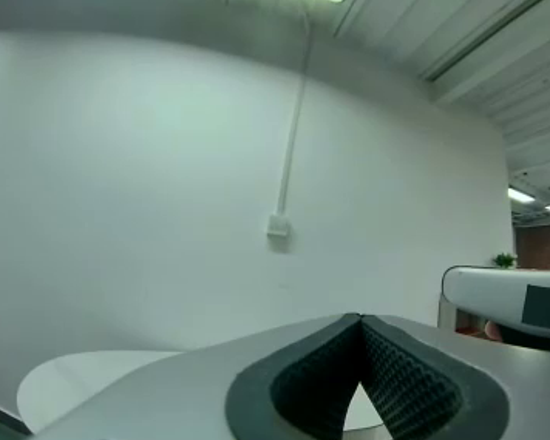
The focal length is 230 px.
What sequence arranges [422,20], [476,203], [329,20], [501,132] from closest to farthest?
[422,20] → [329,20] → [476,203] → [501,132]

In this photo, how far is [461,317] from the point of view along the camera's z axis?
1079mm

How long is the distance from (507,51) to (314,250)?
1551mm

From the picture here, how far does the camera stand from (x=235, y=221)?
40.83 inches

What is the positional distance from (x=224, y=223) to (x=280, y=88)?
72.0 cm

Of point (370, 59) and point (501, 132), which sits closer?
point (370, 59)

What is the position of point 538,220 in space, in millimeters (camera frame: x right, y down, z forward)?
(6160, 144, 3254)

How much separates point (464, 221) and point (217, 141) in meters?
1.560

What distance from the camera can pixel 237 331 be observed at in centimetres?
99.7

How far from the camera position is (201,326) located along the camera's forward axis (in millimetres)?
982

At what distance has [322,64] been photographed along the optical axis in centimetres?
116.5

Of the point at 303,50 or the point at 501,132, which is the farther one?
the point at 501,132

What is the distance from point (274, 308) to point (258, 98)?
0.988 meters

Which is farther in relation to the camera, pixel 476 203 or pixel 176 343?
pixel 476 203

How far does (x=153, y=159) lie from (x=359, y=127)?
1.023 m

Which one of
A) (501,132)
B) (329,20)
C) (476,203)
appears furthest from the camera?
(501,132)

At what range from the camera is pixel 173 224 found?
1006mm

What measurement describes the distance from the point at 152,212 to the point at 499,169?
242.1cm

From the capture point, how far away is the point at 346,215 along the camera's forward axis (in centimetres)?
110.1

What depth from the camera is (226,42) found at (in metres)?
1.100

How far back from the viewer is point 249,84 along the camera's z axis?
3.605 feet

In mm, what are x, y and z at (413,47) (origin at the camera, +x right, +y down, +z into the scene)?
(803, -1128, 1070)

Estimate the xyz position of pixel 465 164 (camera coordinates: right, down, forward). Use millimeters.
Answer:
(1336, -398, 1254)
